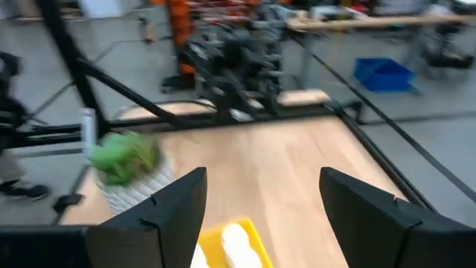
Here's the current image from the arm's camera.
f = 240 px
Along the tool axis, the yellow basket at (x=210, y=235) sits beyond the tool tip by 22 cm.
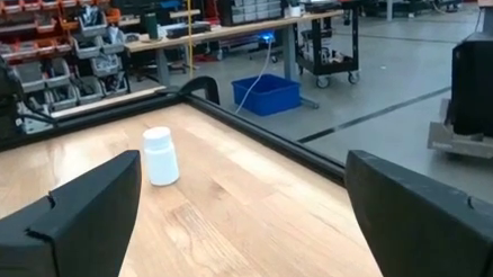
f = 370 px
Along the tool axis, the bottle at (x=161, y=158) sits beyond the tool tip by 32 cm.
